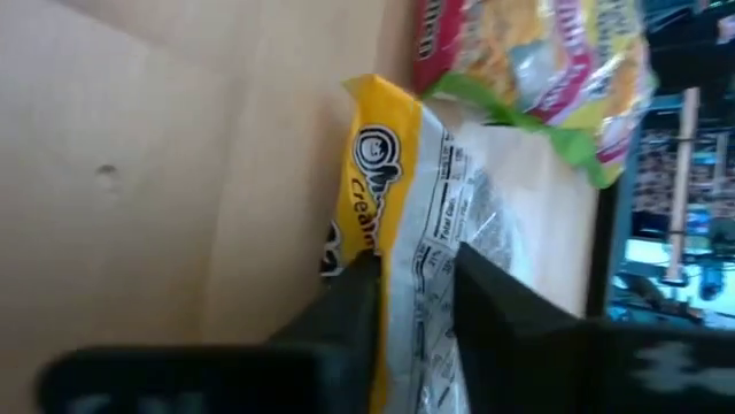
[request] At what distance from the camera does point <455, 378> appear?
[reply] 9.7 centimeters
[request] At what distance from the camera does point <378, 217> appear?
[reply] 10.0 centimeters
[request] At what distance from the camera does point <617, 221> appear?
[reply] 41.3 centimeters
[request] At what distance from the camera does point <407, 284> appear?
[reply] 9.3 centimeters
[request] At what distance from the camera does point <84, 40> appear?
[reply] 6.3 centimeters
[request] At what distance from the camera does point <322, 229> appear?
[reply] 10.5 centimeters
